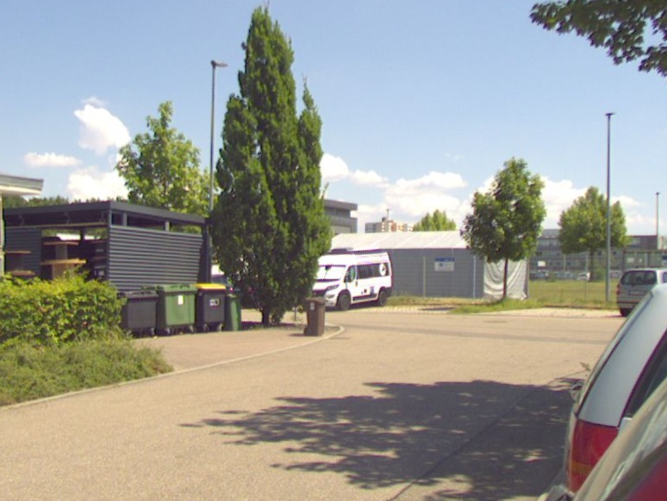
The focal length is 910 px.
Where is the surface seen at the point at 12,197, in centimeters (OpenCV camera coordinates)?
(-1101, -178, 3022)

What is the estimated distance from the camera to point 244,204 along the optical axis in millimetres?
25991

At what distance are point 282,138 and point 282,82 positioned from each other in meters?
1.84

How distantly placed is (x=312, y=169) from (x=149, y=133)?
30.5 ft

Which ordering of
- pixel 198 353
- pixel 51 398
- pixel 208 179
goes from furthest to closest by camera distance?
pixel 208 179
pixel 198 353
pixel 51 398

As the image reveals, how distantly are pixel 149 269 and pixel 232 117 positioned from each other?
5.32 m

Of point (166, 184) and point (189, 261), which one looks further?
point (166, 184)

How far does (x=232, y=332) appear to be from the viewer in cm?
2584

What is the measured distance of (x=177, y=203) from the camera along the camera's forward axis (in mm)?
32601

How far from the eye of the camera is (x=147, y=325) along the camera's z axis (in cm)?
2305

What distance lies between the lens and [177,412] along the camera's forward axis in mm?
10460

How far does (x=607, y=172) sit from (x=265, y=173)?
59.0 feet

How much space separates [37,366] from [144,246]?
39.3 feet

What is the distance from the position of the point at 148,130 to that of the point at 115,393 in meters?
22.5

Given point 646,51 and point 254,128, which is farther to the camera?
point 254,128

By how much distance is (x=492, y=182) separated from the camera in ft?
126

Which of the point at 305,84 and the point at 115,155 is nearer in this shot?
the point at 305,84

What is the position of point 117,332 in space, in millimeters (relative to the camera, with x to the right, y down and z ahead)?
(-3584, 1324, 14795)

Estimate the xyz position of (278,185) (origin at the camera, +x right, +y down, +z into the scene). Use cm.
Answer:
(-175, -195, 2810)

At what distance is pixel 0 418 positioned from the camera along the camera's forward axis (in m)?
10.1

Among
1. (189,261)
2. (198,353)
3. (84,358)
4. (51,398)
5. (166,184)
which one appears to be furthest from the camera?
(166,184)

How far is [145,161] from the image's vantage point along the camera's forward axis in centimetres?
3331

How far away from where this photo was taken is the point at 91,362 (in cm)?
1315
